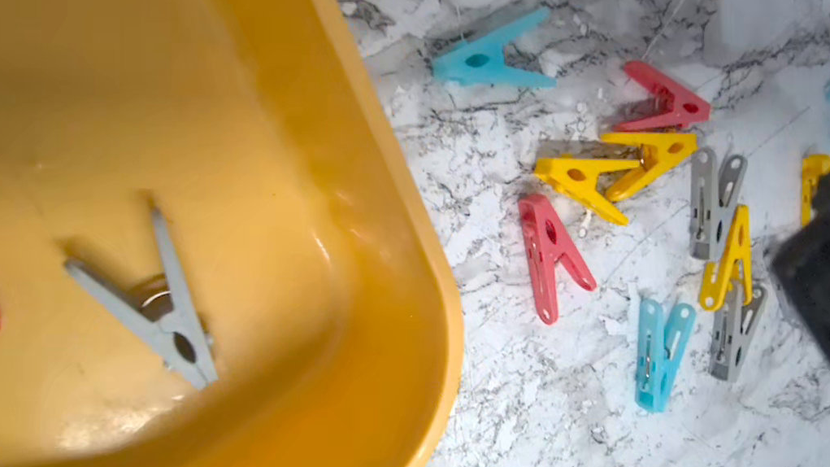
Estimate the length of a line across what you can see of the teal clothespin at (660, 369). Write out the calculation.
Actual span ≈ 4.5 cm
Endpoints: (655, 411), (667, 319)
Span in pixels = √((667 − 655)² + (411 − 319)²) = 93 px
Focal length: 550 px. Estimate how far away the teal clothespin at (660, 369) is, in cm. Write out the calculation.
Distance from the camera = focal length × actual span ÷ span in pixels = 550 × 4.5 ÷ 93 = 26.6 cm
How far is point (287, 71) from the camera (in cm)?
15.7
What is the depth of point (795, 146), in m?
0.317
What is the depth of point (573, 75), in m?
0.240
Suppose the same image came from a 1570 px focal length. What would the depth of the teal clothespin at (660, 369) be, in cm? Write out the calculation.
Distance from the camera = focal length × actual span ÷ span in pixels = 1570 × 4.5 ÷ 93 = 76.0 cm
